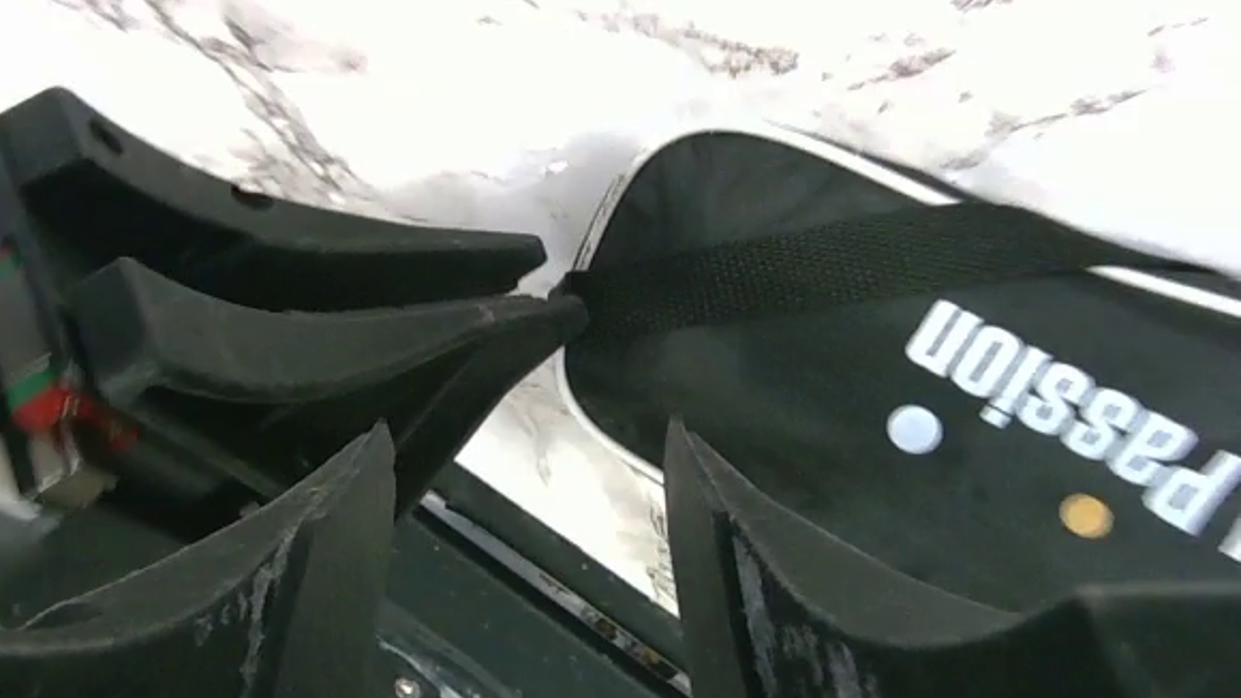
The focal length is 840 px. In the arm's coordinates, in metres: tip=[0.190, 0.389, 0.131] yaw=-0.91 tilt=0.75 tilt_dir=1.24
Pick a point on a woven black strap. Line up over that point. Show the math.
Woven black strap: at (914, 251)
Where the gripper would land: (674, 348)
Gap right in the picture ~ 0.054 m
Gap up in the picture ~ 0.027 m
Picture right, in the arm's axes = (cos(yaw), sin(yaw)) = (cos(-0.91), sin(-0.91)) = (0.614, -0.790)
Picture up, in the arm's axes = (-sin(yaw), cos(yaw)) = (0.790, 0.614)
Move = gap right * picture right + gap up * picture up = 0.054 * (0.614, -0.790) + 0.027 * (0.790, 0.614) = (0.054, -0.026) m
Goal = tip + move = (0.190, 0.389) + (0.054, -0.026) = (0.244, 0.363) m
Length of the move = sqrt(0.054**2 + (-0.026)**2) = 0.060 m
Lined up before the move (within 0.02 m)? 0.060 >= 0.02, so no
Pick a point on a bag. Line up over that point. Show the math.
Bag: at (991, 392)
Where the gripper would land: (674, 348)
Gap right in the picture ~ 0.073 m
Gap up in the picture ~ -0.002 m
Picture right, in the arm's axes = (cos(yaw), sin(yaw)) = (cos(-0.91), sin(-0.91)) = (0.614, -0.790)
Picture up, in the arm's axes = (-sin(yaw), cos(yaw)) = (0.790, 0.614)
Move = gap right * picture right + gap up * picture up = 0.073 * (0.614, -0.790) + (-0.002) * (0.790, 0.614) = (0.043, -0.059) m
Goal = tip + move = (0.190, 0.389) + (0.043, -0.059) = (0.233, 0.330) m
Length of the move = sqrt(0.043**2 + (-0.059)**2) = 0.073 m
Lined up before the move (within 0.02 m)? 0.073 >= 0.02, so no
